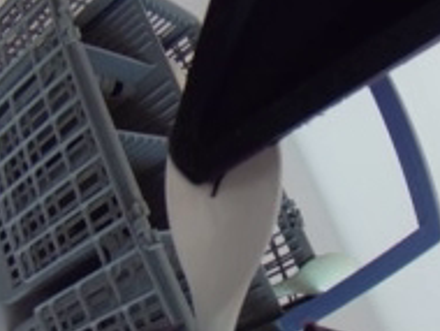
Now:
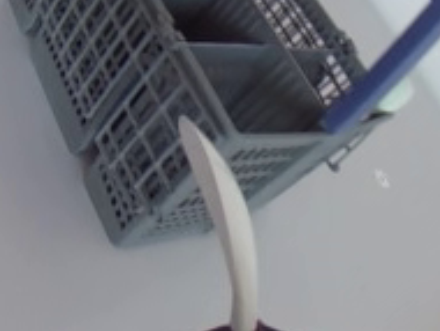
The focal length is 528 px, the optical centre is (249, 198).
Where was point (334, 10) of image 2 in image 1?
hidden
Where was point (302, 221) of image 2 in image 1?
out of view
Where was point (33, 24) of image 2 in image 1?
out of view
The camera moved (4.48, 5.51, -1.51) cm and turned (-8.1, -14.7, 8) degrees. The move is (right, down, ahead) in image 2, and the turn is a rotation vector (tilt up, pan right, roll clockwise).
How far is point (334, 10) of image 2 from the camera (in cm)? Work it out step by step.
In image 1: hidden, so can't triangulate
Depth by eye: about 66.7 cm
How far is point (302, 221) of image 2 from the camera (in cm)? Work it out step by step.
In image 1: out of view, so can't triangulate
Depth by eye: about 40.3 cm
